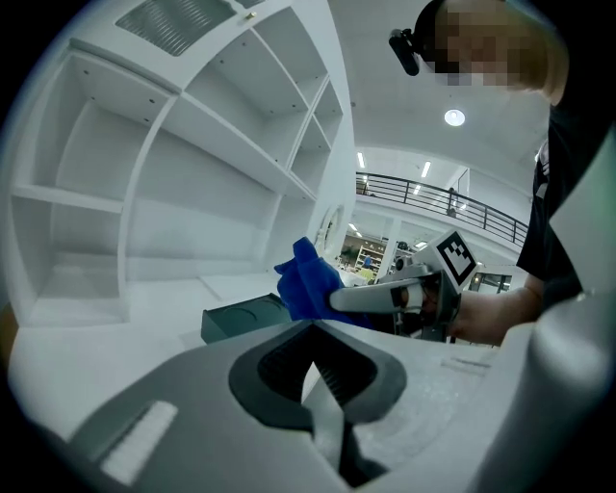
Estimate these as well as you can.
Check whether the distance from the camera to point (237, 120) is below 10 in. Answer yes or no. no
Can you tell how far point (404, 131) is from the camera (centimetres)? 290.8 cm
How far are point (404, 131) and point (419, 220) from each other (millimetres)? 2513 mm
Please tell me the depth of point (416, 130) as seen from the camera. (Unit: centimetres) 270.5 cm
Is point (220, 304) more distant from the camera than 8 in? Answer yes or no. yes
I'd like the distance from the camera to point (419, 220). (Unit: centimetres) 327.3 cm
